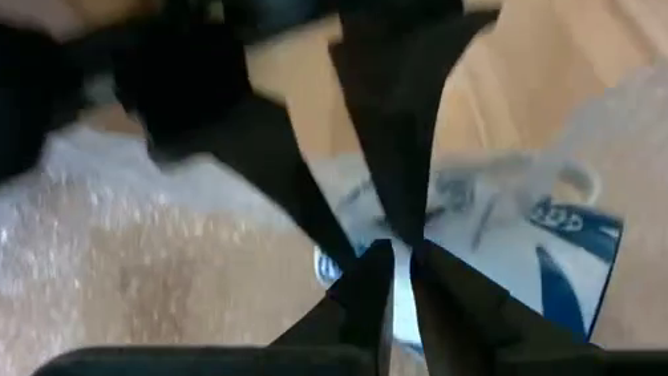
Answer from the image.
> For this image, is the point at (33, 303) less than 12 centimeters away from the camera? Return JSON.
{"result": false}
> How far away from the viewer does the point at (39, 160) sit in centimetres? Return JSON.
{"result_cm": 9.0}
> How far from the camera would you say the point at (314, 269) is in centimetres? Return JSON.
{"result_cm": 24.7}
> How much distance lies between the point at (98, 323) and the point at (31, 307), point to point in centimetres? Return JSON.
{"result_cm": 5.1}
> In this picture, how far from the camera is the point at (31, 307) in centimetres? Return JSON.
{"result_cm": 27.4}
